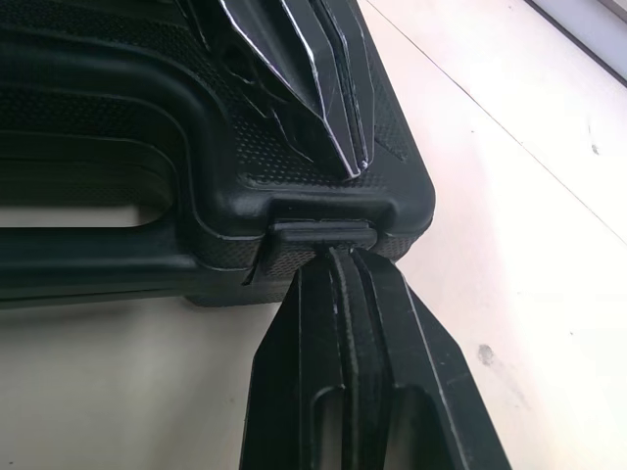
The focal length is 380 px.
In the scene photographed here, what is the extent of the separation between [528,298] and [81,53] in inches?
7.62

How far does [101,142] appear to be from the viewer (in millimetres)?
93

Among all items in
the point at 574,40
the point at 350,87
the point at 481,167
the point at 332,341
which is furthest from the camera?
the point at 574,40

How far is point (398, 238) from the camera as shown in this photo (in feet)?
0.32

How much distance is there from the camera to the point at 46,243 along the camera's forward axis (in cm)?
7.6

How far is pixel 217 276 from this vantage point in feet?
0.29

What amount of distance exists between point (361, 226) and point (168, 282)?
4.6 cm

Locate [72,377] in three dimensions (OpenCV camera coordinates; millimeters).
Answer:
(-63, 37, 100)

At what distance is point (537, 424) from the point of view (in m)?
0.15

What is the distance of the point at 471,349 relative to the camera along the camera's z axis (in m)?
0.15

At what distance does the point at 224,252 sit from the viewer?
3.24 inches

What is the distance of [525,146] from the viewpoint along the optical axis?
9.70 inches

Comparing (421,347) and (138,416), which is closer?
(421,347)

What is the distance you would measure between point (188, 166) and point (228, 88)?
0.02 m

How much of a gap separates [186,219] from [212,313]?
1.90 inches

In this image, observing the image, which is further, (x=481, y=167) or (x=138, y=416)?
(x=481, y=167)

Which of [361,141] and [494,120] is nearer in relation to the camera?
[361,141]

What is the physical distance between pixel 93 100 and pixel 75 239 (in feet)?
0.10

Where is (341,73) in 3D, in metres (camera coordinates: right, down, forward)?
(0.006, -0.036, 0.086)

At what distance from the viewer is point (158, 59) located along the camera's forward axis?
0.08 m

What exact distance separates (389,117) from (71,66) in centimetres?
7.6

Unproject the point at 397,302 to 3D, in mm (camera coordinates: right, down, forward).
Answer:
(15, 12, 69)

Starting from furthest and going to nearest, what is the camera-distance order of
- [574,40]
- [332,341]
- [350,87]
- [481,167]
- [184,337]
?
1. [574,40]
2. [481,167]
3. [184,337]
4. [350,87]
5. [332,341]
